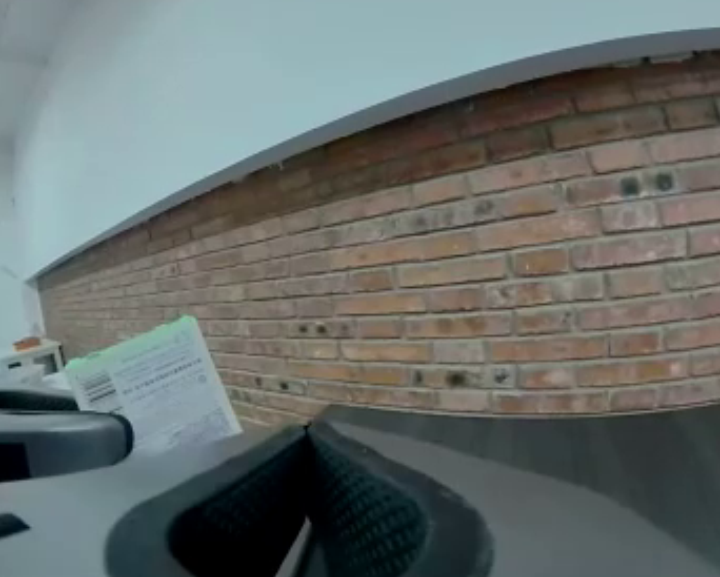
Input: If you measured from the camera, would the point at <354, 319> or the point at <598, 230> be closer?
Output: The point at <598, 230>
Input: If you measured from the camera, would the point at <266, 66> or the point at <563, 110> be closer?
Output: The point at <563, 110>
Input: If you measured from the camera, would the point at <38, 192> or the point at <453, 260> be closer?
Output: The point at <453, 260>
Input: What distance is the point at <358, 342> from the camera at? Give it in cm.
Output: 80.7 cm
